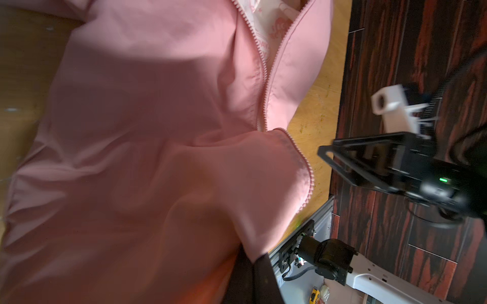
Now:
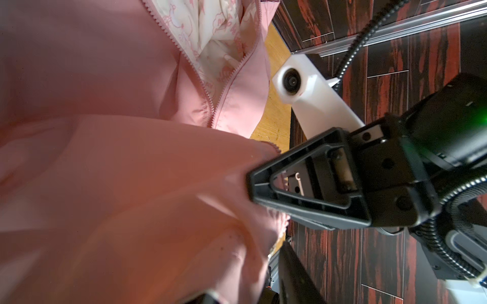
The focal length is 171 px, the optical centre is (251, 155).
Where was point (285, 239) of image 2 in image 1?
[329, 196]
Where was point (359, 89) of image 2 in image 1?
[447, 20]
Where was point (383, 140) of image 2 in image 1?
moved
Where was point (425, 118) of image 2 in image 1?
moved
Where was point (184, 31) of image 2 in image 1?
out of view
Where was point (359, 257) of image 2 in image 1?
[411, 220]
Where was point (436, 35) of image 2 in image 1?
out of view
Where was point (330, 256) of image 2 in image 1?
[376, 216]
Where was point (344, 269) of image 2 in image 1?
[391, 229]
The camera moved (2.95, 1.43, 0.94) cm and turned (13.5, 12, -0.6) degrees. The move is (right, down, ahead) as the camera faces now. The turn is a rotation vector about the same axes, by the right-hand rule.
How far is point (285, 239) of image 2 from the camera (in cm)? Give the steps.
Match in image 1: (329, 196)
Lens distortion: small
Without the rotation = (329, 196) rotated by (-13.5, -12, 0.6) degrees = (293, 238)
Disparity in x = 293 - 285 = 8 px, too small to triangulate
Depth by eye: about 71.0 cm
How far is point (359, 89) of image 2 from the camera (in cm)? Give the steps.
Match in image 1: (447, 20)
Lens distortion: small, but non-square pixels can throw off triangulation
Depth by eye: about 62.1 cm
